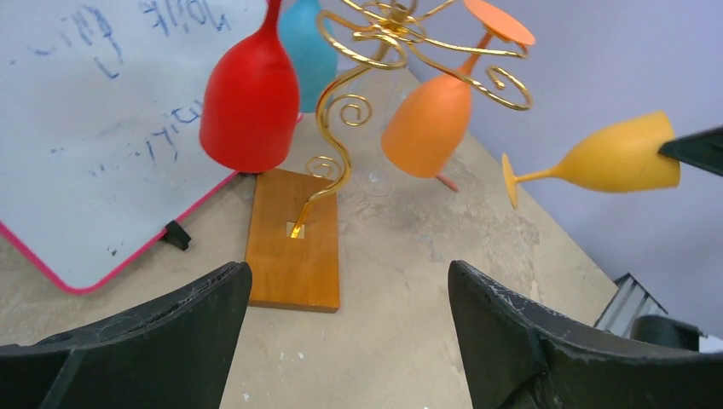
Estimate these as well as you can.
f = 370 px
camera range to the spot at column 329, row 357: 0.43 meters
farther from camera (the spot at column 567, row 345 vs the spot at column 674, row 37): The spot at column 674, row 37
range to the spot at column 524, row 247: 0.70 meters
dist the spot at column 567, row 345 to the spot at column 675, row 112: 0.77 meters
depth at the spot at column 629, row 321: 0.68 meters
